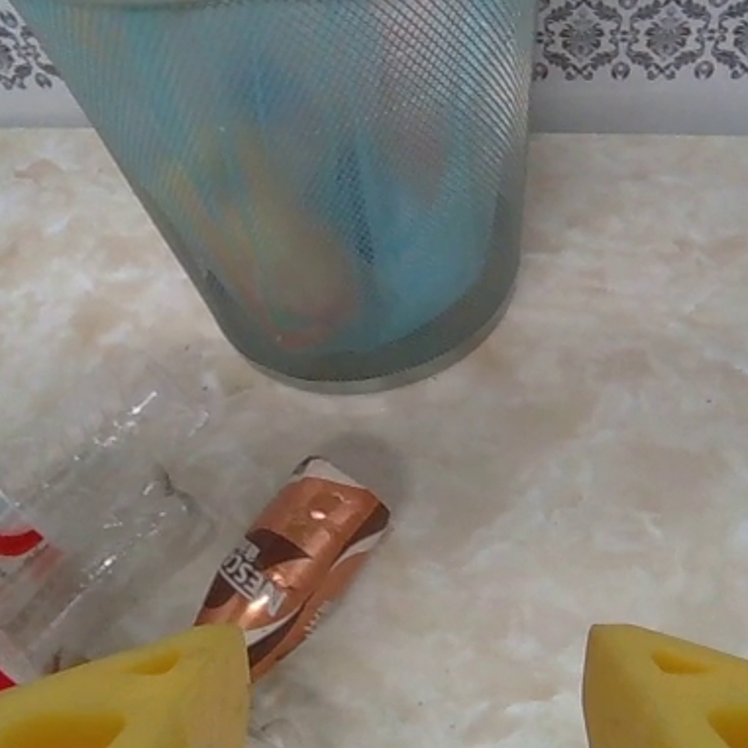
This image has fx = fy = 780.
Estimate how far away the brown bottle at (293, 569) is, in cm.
38.3
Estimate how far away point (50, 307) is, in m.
0.559
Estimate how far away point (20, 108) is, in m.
0.682
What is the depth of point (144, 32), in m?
0.265
